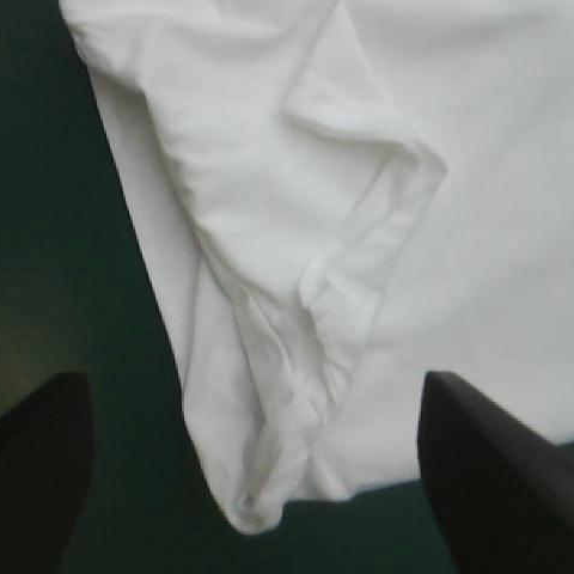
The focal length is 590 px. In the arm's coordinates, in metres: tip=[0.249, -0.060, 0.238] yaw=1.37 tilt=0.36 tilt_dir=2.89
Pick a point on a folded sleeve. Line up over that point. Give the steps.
Folded sleeve: pixel (355, 274)
Spot straight below the gripper: (251, 323)
Gap right in the image ≈ 0.051 m
Gap up in the image ≈ 0.023 m
Image right, in the arm's axes = (cos(yaw), sin(yaw)) = (cos(1.37), sin(1.37)) = (0.199, 0.980)
Image up, in the arm's axes = (-sin(yaw), cos(yaw)) = (-0.980, 0.199)
Move = gap right × image right + gap up × image up = 0.051 × (0.199, 0.980) + 0.023 × (-0.980, 0.199) = (-0.012, 0.055) m
Target = tip + move = (0.249, -0.060) + (-0.012, 0.055) = (0.237, -0.005) m
Length of the move = √((-0.012)² + 0.055²) = 0.056 m
Lined up before moving (within 0.02 m)? 0.056 ≥ 0.02, so no
